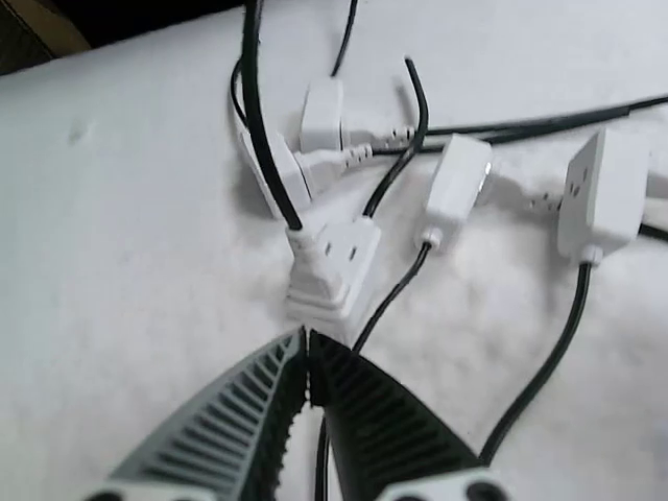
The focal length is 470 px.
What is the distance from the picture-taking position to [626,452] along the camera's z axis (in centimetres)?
15.7

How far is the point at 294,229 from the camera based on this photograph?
6.34 inches

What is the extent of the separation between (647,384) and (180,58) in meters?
0.355

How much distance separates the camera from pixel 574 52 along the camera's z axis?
276 millimetres

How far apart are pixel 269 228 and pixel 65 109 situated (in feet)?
0.713

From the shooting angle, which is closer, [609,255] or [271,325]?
[609,255]

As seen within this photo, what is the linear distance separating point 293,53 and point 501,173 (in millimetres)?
191

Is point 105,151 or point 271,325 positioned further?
point 105,151

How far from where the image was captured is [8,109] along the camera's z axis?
36.6cm

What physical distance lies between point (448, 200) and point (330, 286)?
0.203 ft

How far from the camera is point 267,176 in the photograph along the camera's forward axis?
0.146 meters

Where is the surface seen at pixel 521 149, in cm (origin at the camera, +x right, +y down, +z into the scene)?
(9.5, -5.1, 24.1)

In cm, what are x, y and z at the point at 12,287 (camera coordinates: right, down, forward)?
(-17.5, 2.0, 25.5)

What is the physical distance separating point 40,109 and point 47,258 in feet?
0.521

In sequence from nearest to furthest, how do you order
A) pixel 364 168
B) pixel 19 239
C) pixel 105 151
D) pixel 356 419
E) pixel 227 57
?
1. pixel 356 419
2. pixel 364 168
3. pixel 19 239
4. pixel 105 151
5. pixel 227 57

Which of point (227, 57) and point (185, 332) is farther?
point (227, 57)

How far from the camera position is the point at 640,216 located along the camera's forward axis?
0.175 metres

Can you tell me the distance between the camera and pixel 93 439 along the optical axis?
197mm

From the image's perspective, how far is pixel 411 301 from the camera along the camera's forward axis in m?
0.204

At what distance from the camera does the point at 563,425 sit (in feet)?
0.542

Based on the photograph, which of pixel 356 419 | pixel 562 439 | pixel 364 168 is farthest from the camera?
pixel 364 168

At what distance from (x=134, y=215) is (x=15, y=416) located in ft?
0.376

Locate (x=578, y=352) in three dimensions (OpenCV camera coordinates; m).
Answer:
(0.092, 0.038, 0.178)
